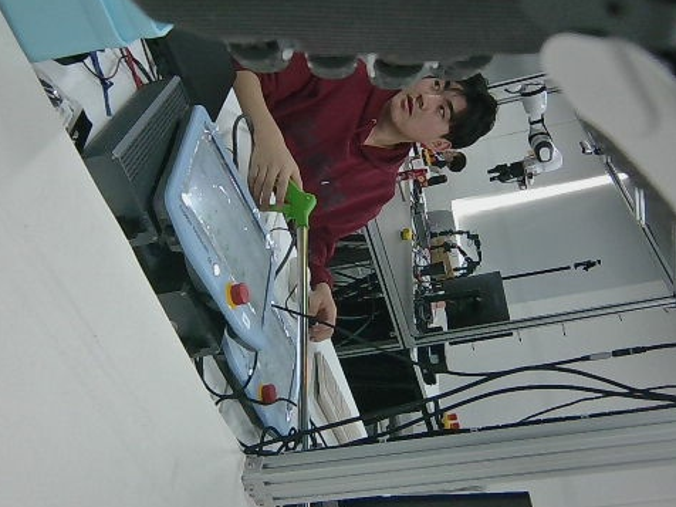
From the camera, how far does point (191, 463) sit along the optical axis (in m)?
0.704

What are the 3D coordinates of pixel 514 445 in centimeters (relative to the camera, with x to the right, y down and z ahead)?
(19.5, 21.1, 73.7)

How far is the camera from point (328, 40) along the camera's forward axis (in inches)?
3.68

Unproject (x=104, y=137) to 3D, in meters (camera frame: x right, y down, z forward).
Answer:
(-0.267, -0.133, 0.742)

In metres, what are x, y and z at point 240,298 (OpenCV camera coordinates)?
(-0.123, 0.057, 0.836)

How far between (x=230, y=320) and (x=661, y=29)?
0.795m

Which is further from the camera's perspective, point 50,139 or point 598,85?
point 50,139

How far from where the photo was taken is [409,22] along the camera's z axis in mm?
88

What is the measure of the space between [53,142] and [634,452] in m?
0.659

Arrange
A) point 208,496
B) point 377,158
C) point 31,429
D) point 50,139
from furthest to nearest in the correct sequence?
point 377,158
point 208,496
point 50,139
point 31,429

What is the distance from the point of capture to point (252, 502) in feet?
2.732

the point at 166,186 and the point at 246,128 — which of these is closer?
the point at 166,186

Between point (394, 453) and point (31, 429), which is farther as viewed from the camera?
point (394, 453)

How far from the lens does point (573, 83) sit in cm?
9.4

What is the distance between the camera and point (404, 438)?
806 millimetres

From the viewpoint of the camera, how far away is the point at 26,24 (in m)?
0.535

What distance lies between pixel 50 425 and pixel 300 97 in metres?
1.200

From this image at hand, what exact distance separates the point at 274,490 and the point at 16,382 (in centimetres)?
42.4

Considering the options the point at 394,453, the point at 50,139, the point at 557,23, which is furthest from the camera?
the point at 394,453

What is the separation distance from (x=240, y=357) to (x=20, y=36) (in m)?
0.581

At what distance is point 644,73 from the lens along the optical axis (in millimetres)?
91

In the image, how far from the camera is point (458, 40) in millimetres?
91

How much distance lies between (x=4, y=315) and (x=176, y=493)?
0.284 meters
